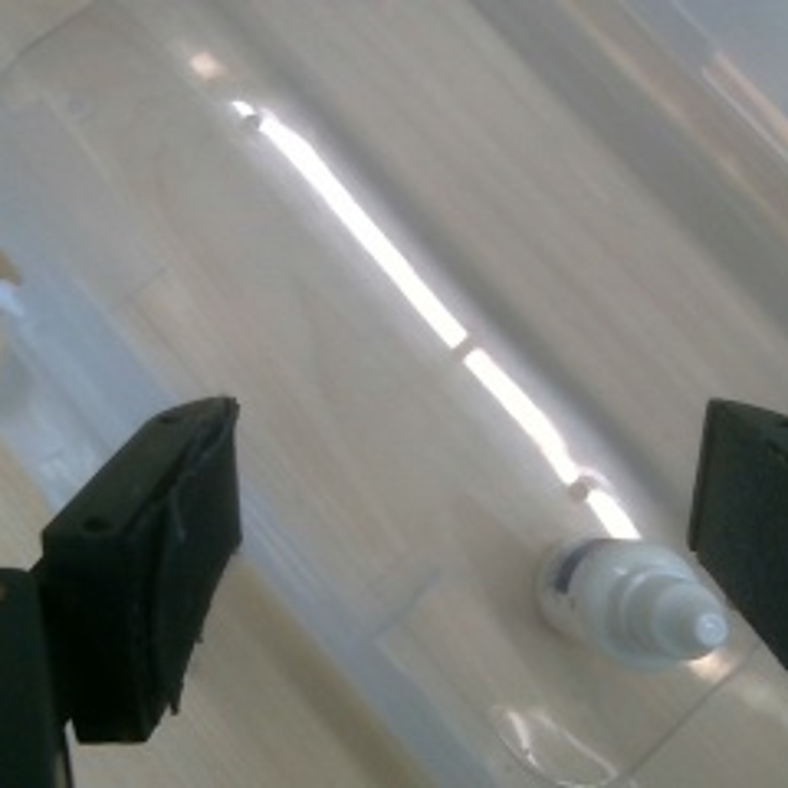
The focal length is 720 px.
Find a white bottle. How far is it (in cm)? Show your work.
Pixel: (625, 599)
Edges: (608, 652), (662, 550)
Apparent size = √((662 − 608)² + (652 − 550)²) = 115 px
Actual size ≈ 3.0 cm
Distance = focal length × actual size ÷ apparent size = 720 × 3.0 ÷ 115 = 18.8 cm
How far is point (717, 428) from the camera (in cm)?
9.7
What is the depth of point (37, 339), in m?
0.129
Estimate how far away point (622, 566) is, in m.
0.188
